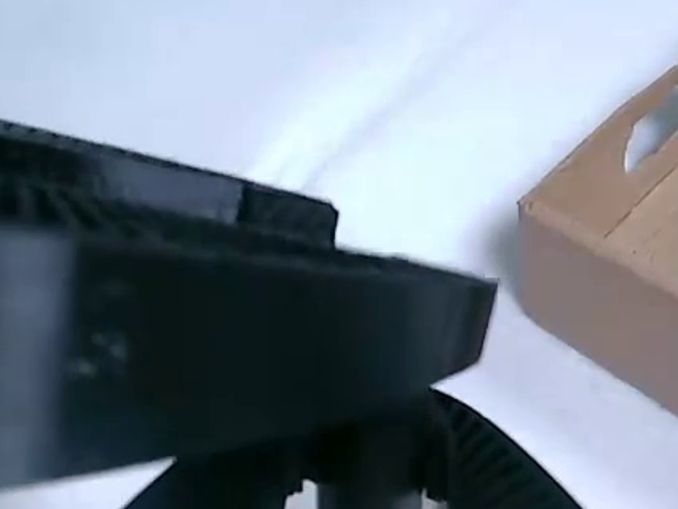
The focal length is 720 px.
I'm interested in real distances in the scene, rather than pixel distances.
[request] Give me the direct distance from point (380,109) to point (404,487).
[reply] 30.4 cm
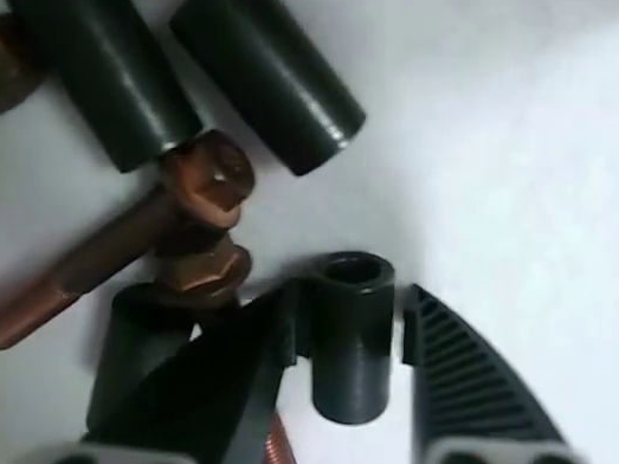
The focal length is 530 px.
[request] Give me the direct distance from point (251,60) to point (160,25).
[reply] 2.3 cm
